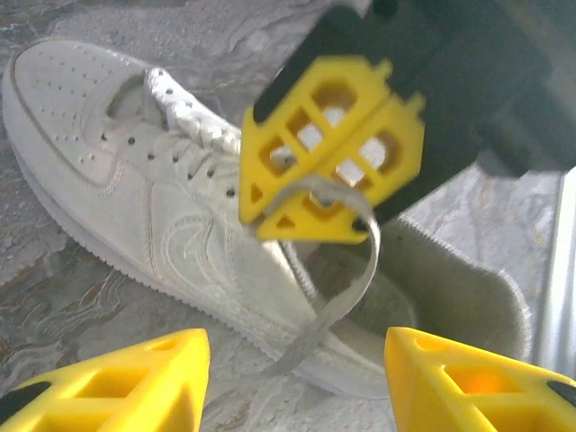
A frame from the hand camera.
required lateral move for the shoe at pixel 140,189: Left
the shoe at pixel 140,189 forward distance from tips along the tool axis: 84 mm
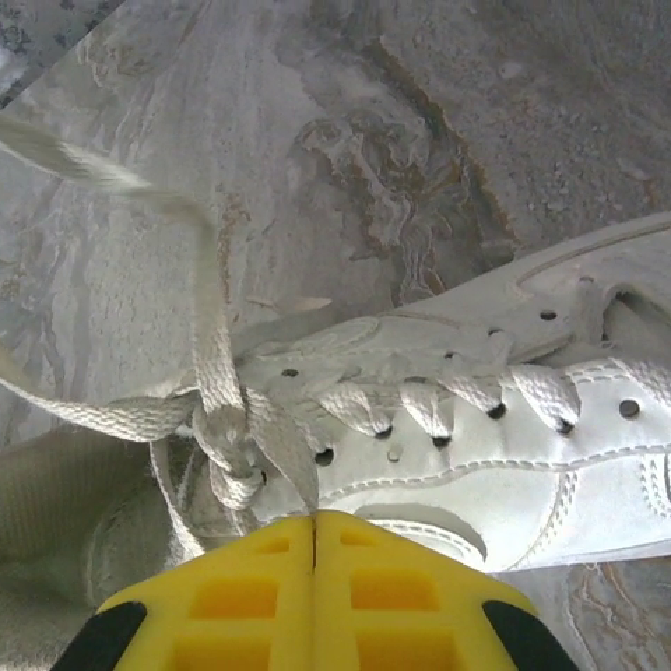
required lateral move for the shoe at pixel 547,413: Right
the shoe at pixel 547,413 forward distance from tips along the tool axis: 25 mm
